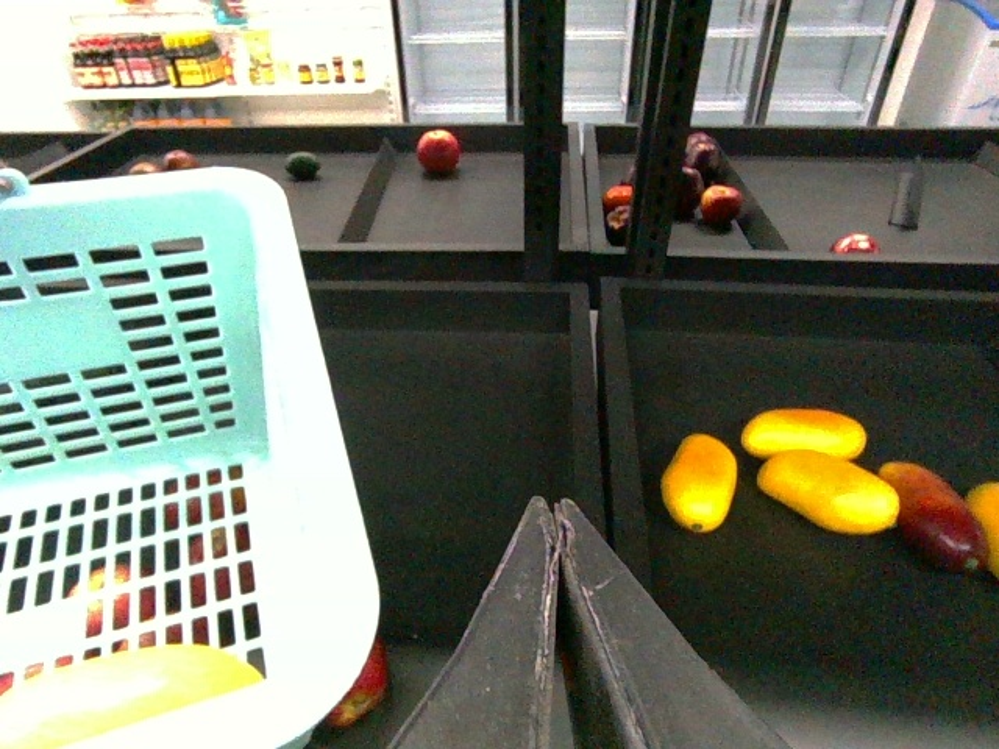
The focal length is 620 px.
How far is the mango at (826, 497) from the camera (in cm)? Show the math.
Real size ≈ 6.8 cm
Opposite edges: (815, 522), (845, 460)
Size in pixels = √((845 − 815)² + (522 − 460)²) = 69 px
Distance = focal length × real size ÷ size in pixels = 620 × 6.8 ÷ 69 = 61.1 cm
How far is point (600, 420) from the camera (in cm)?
69.6
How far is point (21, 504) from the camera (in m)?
0.378
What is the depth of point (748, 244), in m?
1.057
